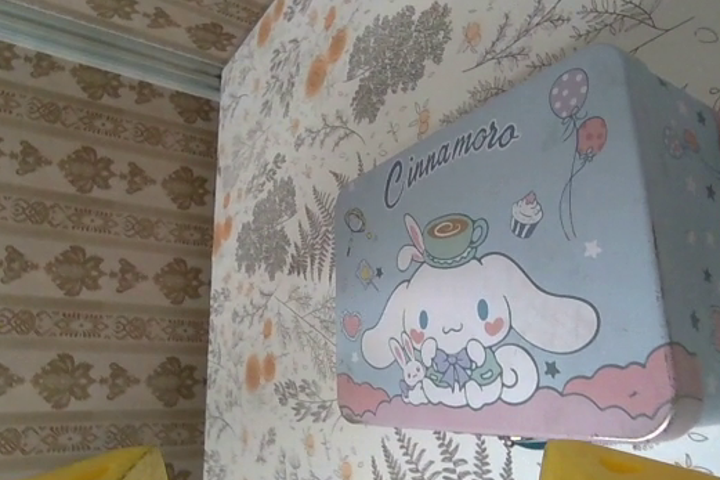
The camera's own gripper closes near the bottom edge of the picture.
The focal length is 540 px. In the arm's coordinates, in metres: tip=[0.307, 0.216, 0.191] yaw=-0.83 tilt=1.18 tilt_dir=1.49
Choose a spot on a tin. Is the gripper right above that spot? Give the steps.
Tin: at (523, 264)
Where the gripper would land: (684, 446)
Gap right in the image ≈ -0.040 m
Gap up in the image ≈ 0.062 m
Image right, in the arm's axes = (cos(yaw), sin(yaw)) = (cos(-0.83), sin(-0.83)) = (0.675, -0.738)
Image up, in the arm's axes = (-sin(yaw), cos(yaw)) = (0.738, 0.675)
Move = gap right × image right + gap up × image up = -0.040 × (0.675, -0.738) + 0.062 × (0.738, 0.675) = (0.019, 0.071) m
New position = tip + move = (0.307, 0.216) + (0.019, 0.071) = (0.326, 0.287) m
Length of the move = √(0.019² + 0.071²) = 0.073 m
Lined up (within 0.02 m)? 0.073 ≥ 0.02, so no
